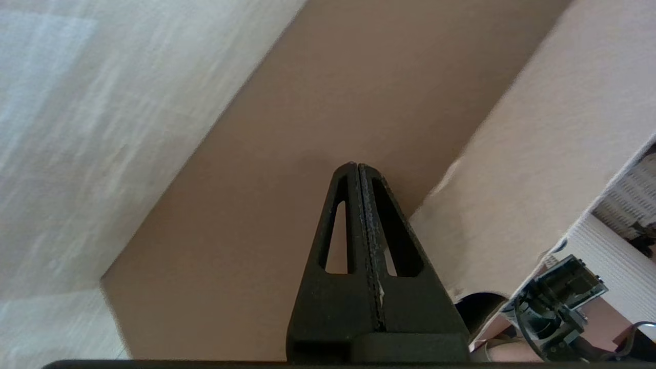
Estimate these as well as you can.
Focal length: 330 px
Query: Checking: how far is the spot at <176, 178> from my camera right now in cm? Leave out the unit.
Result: 19.4
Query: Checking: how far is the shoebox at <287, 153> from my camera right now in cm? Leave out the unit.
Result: 16.2
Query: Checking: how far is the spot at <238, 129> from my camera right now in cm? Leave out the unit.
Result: 17.8
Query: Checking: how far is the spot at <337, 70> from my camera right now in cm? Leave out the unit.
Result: 15.7
